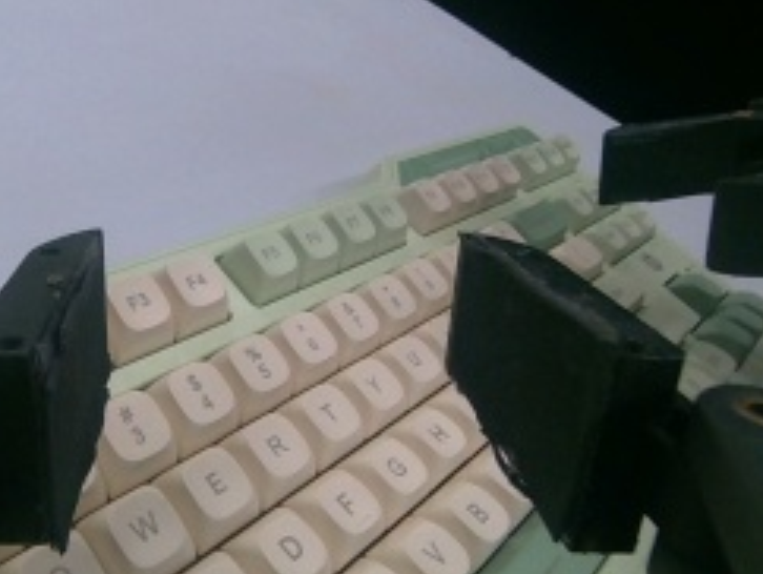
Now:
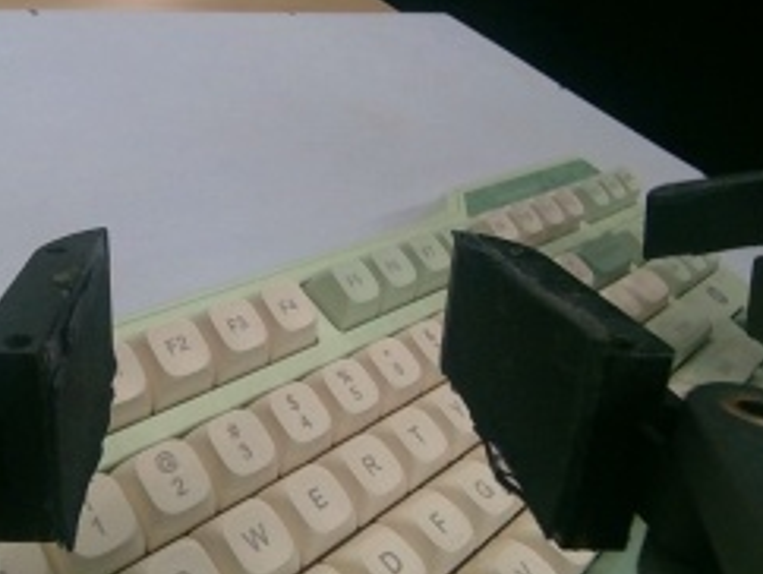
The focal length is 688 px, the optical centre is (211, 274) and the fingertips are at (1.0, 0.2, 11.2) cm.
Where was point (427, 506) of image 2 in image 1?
[384, 451]
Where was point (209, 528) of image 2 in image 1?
[169, 476]
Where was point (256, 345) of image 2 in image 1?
[217, 300]
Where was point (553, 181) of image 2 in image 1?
[491, 149]
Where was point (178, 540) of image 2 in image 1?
[139, 488]
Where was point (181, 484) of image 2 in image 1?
[142, 433]
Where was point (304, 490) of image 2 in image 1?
[263, 438]
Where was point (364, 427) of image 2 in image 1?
[323, 377]
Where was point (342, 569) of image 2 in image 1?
[301, 512]
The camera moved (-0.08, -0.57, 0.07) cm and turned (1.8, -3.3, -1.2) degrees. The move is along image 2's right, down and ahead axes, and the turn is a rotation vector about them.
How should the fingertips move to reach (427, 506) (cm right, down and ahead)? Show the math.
Match in image 1: (384, 451)
Lens distortion: small
Without the rotation = (384, 451) rotated by (-1.8, 3.3, 1.2) degrees = (424, 481)
Shift in y = 481 - 506 = -25 px
Pixels from centre = 481 - 274 = 207 px
Depth = (focal length * move down - pixels from centre * move ahead) / shift = (688 * (-0.57) - 207 * 0.07) / (-25) = (-392.16 - 14.49) / (-25) = -406.65 / (-25) = 16.3 cm
Right of the camera = (x - centre x) * depth / focal length = (427 - 211) * 16.3 / 688 = 5.1 cm
Down from the camera = (y - centre y) * depth / focal length = (506 - 274) * 16.3 / 688 = 5.5 cm
From the fingertips = (right, down, depth) - fingertips = (5.1, 5.5, 16.3) - (1.0, 0.2, 11.2) = (4.1, 5.3, 5.1) cm
Would the fingertips close on that exact spot? no
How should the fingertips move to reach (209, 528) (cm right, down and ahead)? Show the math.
Match in image 1: (169, 476)
Lens distortion: small
Without the rotation = (169, 476) rotated by (-1.8, 3.3, 1.2) degrees = (204, 499)
Shift in y = 499 - 528 = -29 px
Pixels from centre = 499 - 274 = 225 px
Depth = (focal length * move down - pixels from centre * move ahead) / shift = (688 * (-0.57) - 225 * 0.07) / (-29) = (-392.16 - 15.75) / (-29) = -407.91 / (-29) = 14.1 cm
Right of the camera = (x - centre x) * depth / focal length = (209 - 211) * 14.1 / 688 = 0.0 cm
Down from the camera = (y - centre y) * depth / focal length = (528 - 274) * 14.1 / 688 = 5.2 cm
From the fingertips = (right, down, depth) - fingertips = (0.0, 5.2, 14.1) - (1.0, 0.2, 11.2) = (-1.0, 5.0, 2.9) cm
Would the fingertips close on that exact spot? no
